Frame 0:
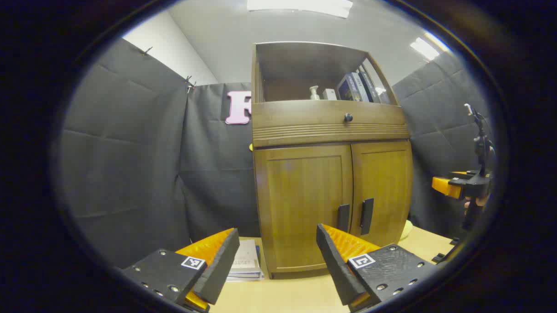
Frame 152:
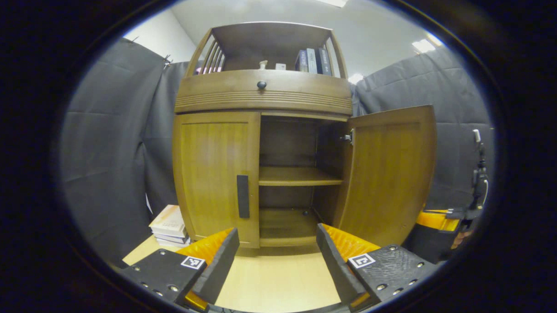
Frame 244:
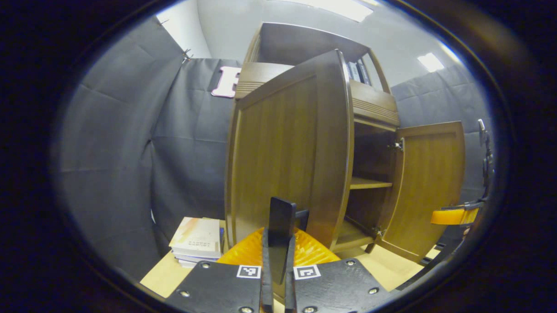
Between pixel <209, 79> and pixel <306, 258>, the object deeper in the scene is pixel <209, 79>.
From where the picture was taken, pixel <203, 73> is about 23.2 inches away.
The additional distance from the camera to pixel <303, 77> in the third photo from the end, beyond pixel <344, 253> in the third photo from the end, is 23.7 inches.
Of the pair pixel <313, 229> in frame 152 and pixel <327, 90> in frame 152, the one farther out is pixel <313, 229> in frame 152.
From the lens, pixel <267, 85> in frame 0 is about 26.2 inches away.
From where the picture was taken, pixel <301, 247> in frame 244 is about 3.1 inches away.
